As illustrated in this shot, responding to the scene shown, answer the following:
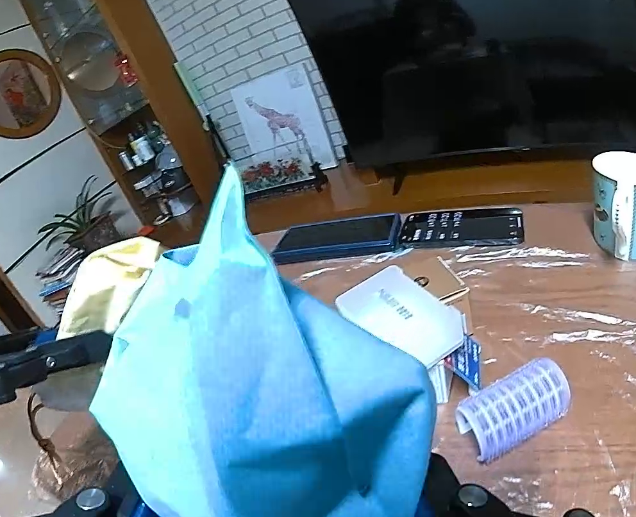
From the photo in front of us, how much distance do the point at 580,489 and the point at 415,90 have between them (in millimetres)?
1210

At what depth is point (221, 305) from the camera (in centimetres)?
6.2

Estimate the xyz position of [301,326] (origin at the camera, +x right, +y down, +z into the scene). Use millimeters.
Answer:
(-3, 12, 69)

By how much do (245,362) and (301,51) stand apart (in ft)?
5.822

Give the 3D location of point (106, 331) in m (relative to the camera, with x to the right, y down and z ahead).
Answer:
(-0.122, 0.039, 0.202)

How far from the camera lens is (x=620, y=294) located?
265 millimetres

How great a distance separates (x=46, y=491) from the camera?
28.1cm

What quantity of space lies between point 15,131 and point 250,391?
210.9cm

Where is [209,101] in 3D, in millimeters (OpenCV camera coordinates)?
(-520, -805, 1828)

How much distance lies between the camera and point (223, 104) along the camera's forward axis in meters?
1.815

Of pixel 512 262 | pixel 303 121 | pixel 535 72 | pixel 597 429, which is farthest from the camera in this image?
pixel 303 121

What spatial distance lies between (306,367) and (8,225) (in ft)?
6.288

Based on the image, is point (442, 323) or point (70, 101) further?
point (70, 101)

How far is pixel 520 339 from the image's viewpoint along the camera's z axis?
0.270 metres

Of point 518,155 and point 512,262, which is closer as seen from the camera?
point 512,262

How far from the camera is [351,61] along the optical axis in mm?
1166

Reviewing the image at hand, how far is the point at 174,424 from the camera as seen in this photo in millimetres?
60

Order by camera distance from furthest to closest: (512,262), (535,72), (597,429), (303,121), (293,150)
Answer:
(303,121) > (293,150) > (535,72) > (512,262) > (597,429)

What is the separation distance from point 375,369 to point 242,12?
6.172 ft

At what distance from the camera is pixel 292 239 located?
0.501 meters

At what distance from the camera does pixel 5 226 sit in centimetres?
136.9

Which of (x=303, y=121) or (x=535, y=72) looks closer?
(x=535, y=72)

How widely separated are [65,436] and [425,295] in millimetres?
404
